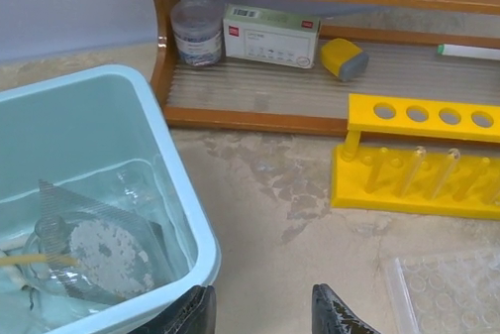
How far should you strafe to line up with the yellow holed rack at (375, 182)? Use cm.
right by 10

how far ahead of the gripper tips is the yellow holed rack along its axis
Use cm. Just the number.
24

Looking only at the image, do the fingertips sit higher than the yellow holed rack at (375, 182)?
no

